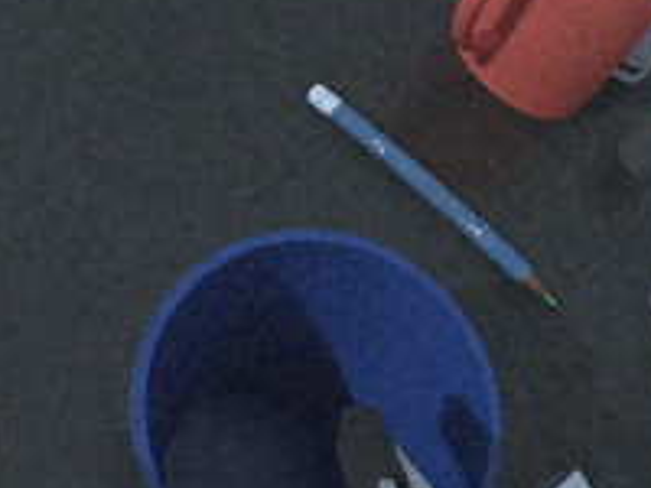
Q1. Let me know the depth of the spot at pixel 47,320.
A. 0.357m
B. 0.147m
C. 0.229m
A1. C

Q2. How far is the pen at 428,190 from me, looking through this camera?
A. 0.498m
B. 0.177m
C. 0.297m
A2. C

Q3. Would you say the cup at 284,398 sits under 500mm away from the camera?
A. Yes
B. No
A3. A

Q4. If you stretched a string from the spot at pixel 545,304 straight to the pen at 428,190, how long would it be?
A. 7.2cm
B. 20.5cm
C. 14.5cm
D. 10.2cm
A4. A

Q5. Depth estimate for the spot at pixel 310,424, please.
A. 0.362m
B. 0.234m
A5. B

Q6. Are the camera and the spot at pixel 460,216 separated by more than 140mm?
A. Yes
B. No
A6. A

